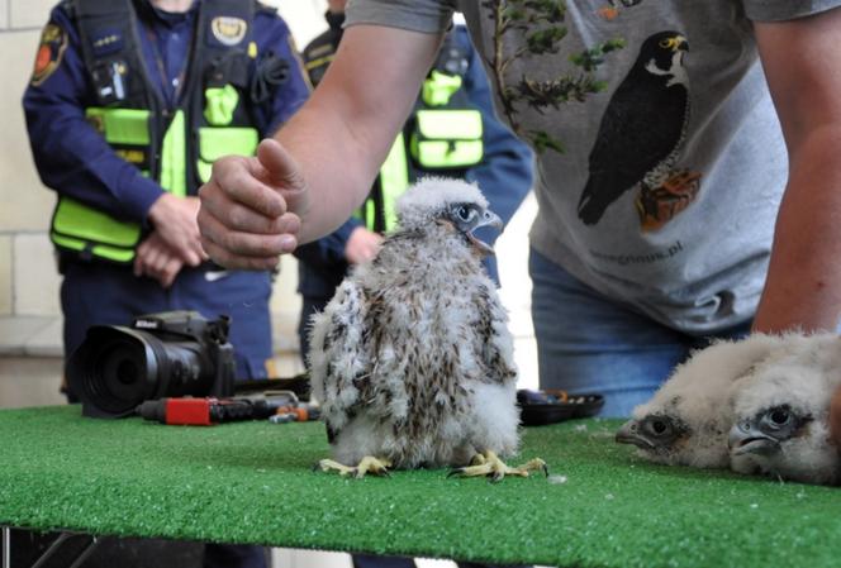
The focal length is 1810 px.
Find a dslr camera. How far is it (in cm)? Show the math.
Location: (151, 362)
Edges: (67, 378), (232, 347)
Apparent size = √((232 − 67)² + (378 − 347)²) = 168 px
Actual size ≈ 16.8 cm
Depth = focal length × actual size / apparent size = 1810 × 16.8 / 168 = 181.0 cm
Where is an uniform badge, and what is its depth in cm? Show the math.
Location: (48, 53)
Edges: (37, 85), (57, 25)
Apparent size = √((57 − 37)² + (85 − 25)²) = 63 px
Actual size ≈ 8.6 cm
Depth = focal length × actual size / apparent size = 1810 × 8.6 / 63 = 247.1 cm
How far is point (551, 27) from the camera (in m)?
1.606
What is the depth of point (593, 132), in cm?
163.8
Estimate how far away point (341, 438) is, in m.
1.323
